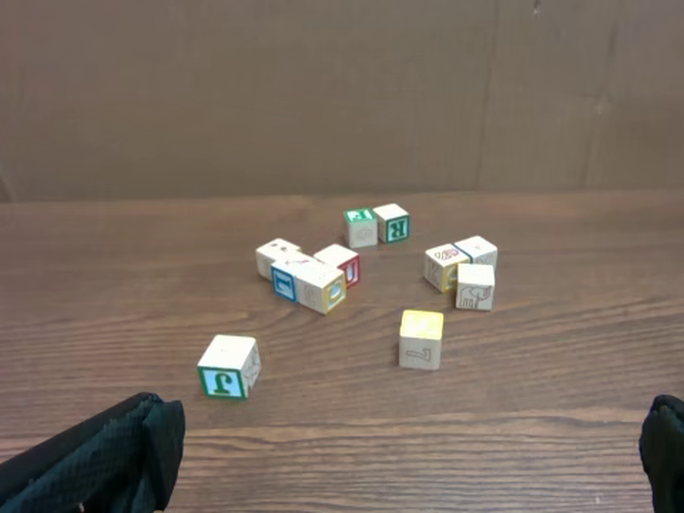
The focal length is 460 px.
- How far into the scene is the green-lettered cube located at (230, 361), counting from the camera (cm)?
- about 30.2cm
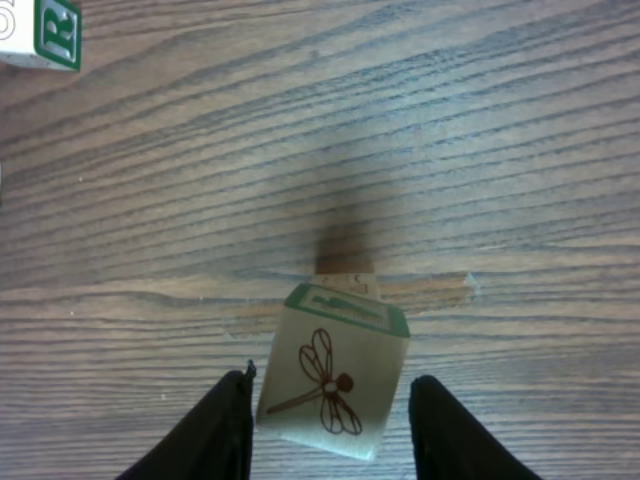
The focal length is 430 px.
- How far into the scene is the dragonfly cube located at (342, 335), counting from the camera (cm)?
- about 9.6cm
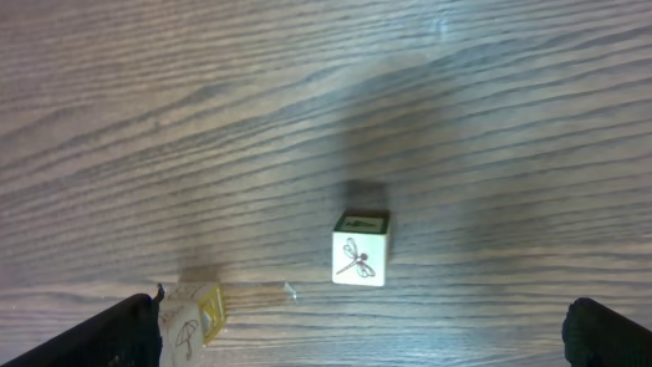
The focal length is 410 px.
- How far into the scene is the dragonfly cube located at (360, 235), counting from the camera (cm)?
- about 21.9cm
